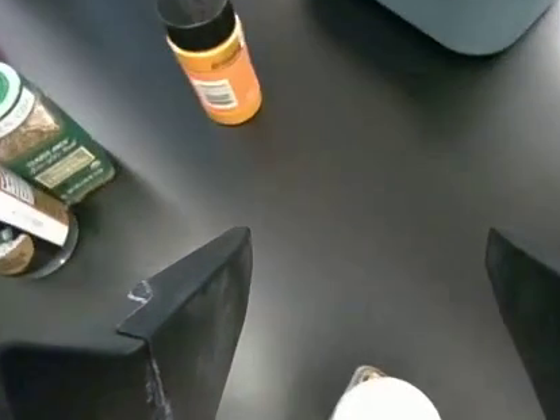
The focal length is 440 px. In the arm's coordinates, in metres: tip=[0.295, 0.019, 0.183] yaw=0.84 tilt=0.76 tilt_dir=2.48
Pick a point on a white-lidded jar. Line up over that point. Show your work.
White-lidded jar: at (384, 400)
Spot straight below the gripper: (373, 319)
Gap right in the image ≈ 0.003 m
Gap up in the image ≈ -0.041 m
Image right, in the arm's axes = (cos(yaw), sin(yaw)) = (cos(0.84), sin(0.84)) = (0.667, 0.745)
Image up, in the arm's axes = (-sin(yaw), cos(yaw)) = (-0.745, 0.667)
Move = gap right × image right + gap up × image up = 0.003 × (0.667, 0.745) + (-0.041) × (-0.745, 0.667) = (0.033, -0.025) m
Goal = tip + move = (0.295, 0.019) + (0.033, -0.025) = (0.328, -0.006) m
Distance to move = √(0.033² + (-0.025)²) = 0.041 m
Lined up before moving (within 0.02 m)? 0.041 ≥ 0.02, so no
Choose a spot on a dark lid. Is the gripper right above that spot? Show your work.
Dark lid: at (194, 8)
Spot straight below the gripper: (373, 319)
Gap right in the image ≈ -0.102 m
Gap up in the image ≈ 0.165 m
Image right, in the arm's axes = (cos(yaw), sin(yaw)) = (cos(0.84), sin(0.84)) = (0.667, 0.745)
Image up, in the arm's axes = (-sin(yaw), cos(yaw)) = (-0.745, 0.667)
Move = gap right × image right + gap up × image up = -0.102 × (0.667, 0.745) + 0.165 × (-0.745, 0.667) = (-0.191, 0.034) m
Goal = tip + move = (0.295, 0.019) + (-0.191, 0.034) = (0.104, 0.053) m
Distance to move = √((-0.191)² + 0.034²) = 0.194 m
Lined up (within 0.02 m)? 0.194 ≥ 0.02, so no
